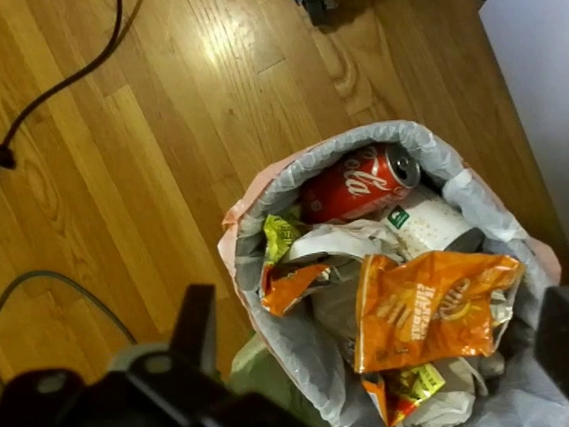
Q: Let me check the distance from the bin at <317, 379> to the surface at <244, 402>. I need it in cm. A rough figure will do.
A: roughly 52 cm
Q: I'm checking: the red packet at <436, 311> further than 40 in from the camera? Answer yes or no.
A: no
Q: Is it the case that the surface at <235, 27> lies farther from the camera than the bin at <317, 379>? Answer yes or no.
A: yes
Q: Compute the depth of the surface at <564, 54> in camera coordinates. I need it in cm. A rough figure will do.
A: roughly 71 cm
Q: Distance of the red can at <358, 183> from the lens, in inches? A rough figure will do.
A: roughly 24 in
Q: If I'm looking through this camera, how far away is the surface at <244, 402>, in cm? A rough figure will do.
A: roughly 9 cm
